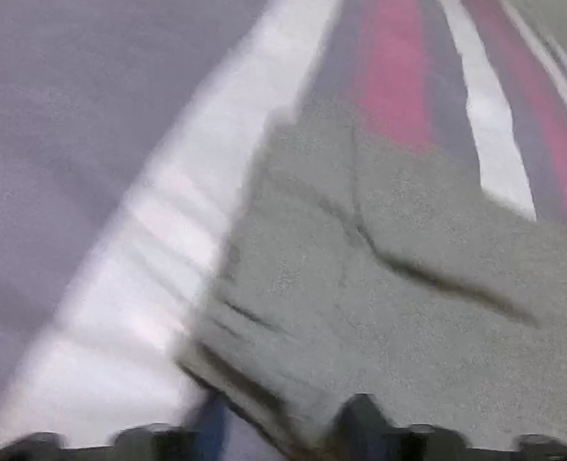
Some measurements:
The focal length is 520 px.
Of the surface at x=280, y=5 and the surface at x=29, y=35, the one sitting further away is the surface at x=280, y=5.
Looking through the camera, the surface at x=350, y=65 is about 16 inches away.
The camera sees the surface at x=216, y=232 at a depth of 9 inches.
